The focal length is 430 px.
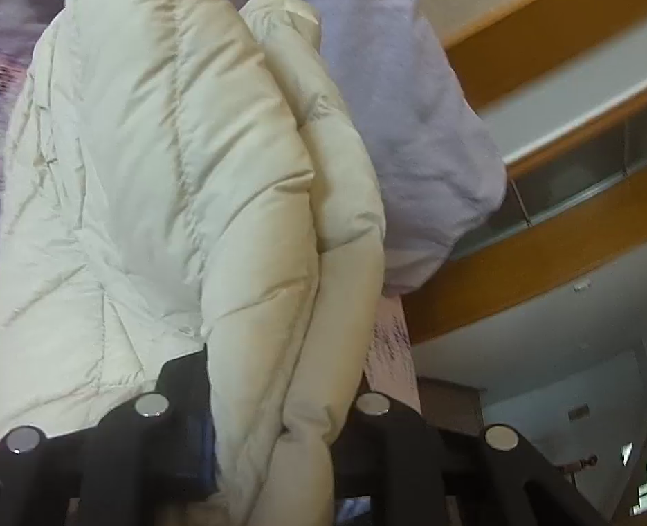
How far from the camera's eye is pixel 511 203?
1.565m

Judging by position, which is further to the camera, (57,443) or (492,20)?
(492,20)

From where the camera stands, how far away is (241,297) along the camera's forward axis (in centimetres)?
8.2

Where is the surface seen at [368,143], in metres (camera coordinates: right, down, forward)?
(0.055, -0.140, 0.489)

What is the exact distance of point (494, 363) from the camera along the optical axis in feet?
8.822

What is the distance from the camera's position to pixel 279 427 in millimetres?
77

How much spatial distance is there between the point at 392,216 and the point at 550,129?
1.473ft

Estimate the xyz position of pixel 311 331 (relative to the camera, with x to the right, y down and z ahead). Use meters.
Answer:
(-0.002, 0.014, 0.087)

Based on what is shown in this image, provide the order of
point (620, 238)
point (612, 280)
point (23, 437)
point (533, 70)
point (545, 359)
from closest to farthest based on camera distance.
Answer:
1. point (23, 437)
2. point (533, 70)
3. point (620, 238)
4. point (612, 280)
5. point (545, 359)

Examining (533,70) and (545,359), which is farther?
(545,359)

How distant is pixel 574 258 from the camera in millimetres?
1533

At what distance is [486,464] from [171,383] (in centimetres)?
6.5

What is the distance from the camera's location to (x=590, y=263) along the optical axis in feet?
4.860

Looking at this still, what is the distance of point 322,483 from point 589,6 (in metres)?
0.748

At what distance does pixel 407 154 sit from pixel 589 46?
1.437 feet

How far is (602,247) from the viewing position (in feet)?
4.810

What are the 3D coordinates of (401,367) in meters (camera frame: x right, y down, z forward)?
(0.150, 0.198, 0.786)

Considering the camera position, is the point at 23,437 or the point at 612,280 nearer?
the point at 23,437

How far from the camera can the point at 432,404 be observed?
2.867 meters

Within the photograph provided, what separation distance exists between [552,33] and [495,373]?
2.967 metres

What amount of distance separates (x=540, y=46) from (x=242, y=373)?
719 millimetres

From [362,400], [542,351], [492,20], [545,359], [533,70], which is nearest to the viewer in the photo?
[362,400]

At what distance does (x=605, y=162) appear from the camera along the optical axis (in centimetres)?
140.6
